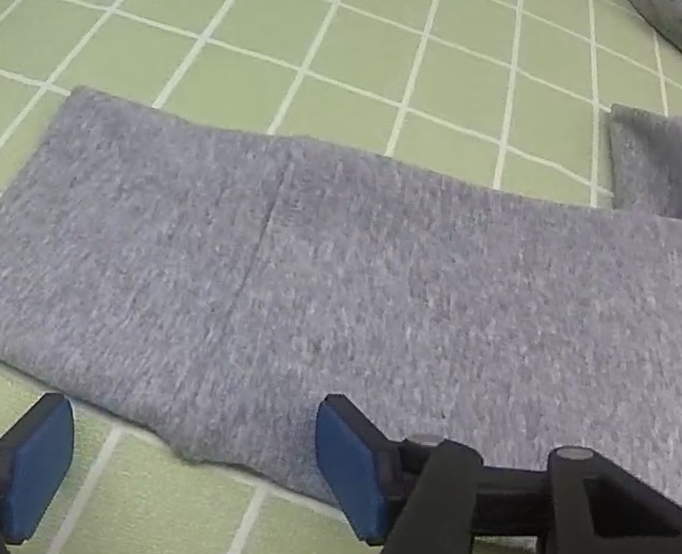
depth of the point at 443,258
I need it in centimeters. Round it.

About 20 centimetres.

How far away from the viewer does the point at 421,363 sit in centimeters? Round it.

About 18 centimetres from the camera.

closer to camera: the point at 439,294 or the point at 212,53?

The point at 439,294 is closer.

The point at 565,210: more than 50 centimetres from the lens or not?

no

